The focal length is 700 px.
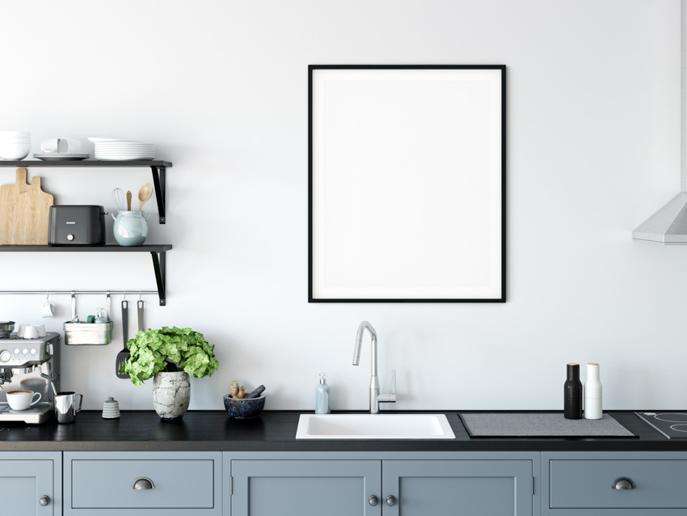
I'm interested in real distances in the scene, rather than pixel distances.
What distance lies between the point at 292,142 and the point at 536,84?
1.01 meters

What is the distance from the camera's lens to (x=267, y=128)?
9.27 feet

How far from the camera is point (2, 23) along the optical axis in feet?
9.23

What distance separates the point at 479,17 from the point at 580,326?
1305mm

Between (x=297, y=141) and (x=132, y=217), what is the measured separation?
2.33 ft

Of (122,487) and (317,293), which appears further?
(317,293)

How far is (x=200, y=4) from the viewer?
2.81m

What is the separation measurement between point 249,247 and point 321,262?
0.98ft

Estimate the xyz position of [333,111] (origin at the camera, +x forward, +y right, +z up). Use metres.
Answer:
(2.81, -0.04, 0.59)

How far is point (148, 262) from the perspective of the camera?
285cm

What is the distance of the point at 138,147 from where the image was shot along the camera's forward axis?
266 centimetres

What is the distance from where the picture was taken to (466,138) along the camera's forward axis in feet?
9.23

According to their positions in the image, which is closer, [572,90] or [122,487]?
[122,487]

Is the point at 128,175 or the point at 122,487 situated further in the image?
the point at 128,175

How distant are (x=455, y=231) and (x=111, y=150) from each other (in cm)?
137

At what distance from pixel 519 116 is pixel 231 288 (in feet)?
4.44

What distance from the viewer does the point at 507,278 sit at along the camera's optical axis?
2842 mm

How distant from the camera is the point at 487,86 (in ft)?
9.20

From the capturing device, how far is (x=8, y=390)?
272 cm

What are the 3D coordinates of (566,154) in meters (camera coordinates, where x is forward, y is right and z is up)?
(2.82, 0.89, 0.41)

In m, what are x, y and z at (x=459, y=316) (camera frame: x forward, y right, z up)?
(2.85, 0.47, -0.24)
